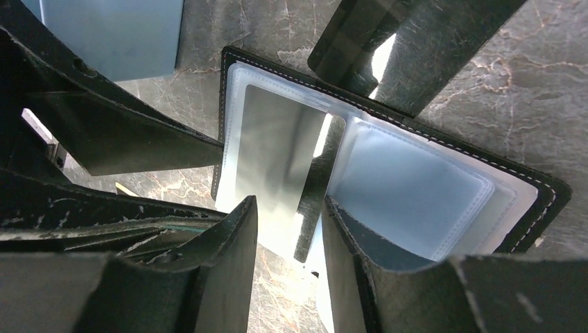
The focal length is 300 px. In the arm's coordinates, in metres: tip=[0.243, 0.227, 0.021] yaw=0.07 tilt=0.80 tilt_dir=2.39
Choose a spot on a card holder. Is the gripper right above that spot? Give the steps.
Card holder: pixel (509, 201)
Spot straight below the gripper: (303, 192)
Gap right in the picture ~ 0.087 m
Gap up in the picture ~ 0.018 m (measured parallel to the ground, though from here the point appears below the landing spot)
Picture right, in the arm's axes = (cos(yaw), sin(yaw)) = (cos(0.07), sin(0.07)) = (0.998, 0.070)
Picture up, in the arm's axes = (-sin(yaw), cos(yaw)) = (-0.070, 0.998)
Move = gap right * picture right + gap up * picture up = 0.087 * (0.998, 0.070) + 0.018 * (-0.070, 0.998) = (0.086, 0.024) m
Target = tip + move = (0.243, 0.227) + (0.086, 0.024) = (0.329, 0.251) m
Length of the move = sqrt(0.086**2 + 0.024**2) = 0.089 m
Lined up (within 0.02 m)? 0.089 >= 0.02, so no
